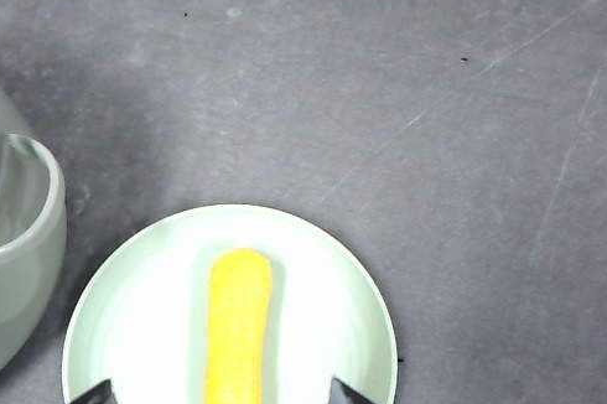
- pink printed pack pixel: not in the image
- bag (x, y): not in this picture
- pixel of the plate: [114, 326]
